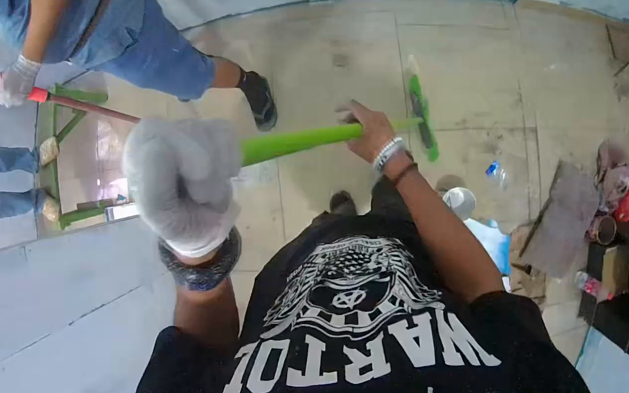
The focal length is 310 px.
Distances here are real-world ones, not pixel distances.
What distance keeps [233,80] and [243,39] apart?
0.360m

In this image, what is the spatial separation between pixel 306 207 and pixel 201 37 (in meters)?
0.991

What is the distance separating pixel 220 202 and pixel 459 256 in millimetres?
304

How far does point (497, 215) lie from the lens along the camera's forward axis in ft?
4.095

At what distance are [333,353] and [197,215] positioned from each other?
14.6cm

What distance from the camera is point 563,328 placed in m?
1.170

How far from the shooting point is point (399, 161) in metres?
0.453

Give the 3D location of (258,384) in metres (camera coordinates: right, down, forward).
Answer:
(-0.044, 0.141, 0.198)

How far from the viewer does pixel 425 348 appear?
197 mm

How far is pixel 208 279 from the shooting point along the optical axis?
254mm

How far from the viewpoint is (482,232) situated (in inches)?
48.26

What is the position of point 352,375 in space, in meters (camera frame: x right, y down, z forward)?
(0.026, 0.131, 0.197)

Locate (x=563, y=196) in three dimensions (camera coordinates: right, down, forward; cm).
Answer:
(122.1, 0.1, 115.0)

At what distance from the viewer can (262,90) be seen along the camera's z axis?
4.308 feet

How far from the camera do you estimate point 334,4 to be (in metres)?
1.246

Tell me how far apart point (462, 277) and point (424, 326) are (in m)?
0.149

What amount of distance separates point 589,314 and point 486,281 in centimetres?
161.2

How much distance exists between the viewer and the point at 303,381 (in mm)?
193
